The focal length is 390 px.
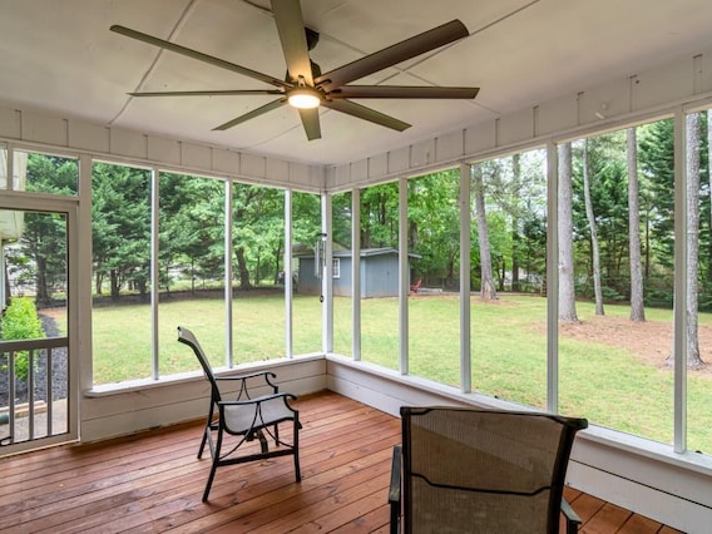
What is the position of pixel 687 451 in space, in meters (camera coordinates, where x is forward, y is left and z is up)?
(2.33, -1.96, -1.09)

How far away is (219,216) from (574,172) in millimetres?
3449

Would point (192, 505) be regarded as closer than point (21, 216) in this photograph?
Yes

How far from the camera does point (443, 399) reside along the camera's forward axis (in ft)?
11.5

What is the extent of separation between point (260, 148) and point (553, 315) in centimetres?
316

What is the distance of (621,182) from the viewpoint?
9.04ft

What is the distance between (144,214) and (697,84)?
435 cm

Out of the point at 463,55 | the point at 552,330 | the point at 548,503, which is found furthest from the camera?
the point at 552,330

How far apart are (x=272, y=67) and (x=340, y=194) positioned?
2554 mm

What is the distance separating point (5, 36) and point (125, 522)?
2770 millimetres

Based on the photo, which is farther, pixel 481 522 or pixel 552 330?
pixel 552 330

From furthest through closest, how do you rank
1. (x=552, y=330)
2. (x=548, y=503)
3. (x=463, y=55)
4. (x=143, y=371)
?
(x=143, y=371) → (x=552, y=330) → (x=463, y=55) → (x=548, y=503)

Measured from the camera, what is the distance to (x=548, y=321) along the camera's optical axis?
2.97 meters

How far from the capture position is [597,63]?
91.8 inches

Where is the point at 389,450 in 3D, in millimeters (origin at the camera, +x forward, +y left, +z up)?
(3220, -273, -1516)

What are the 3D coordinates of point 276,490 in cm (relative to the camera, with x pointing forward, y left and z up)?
(263, 54, -152)

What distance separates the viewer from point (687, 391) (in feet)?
7.83

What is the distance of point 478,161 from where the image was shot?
3401 millimetres

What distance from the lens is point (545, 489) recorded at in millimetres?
1456

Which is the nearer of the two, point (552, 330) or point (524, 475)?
point (524, 475)

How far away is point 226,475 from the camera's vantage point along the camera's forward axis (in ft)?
9.24

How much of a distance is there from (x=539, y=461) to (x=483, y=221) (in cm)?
234

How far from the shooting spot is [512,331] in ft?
11.0
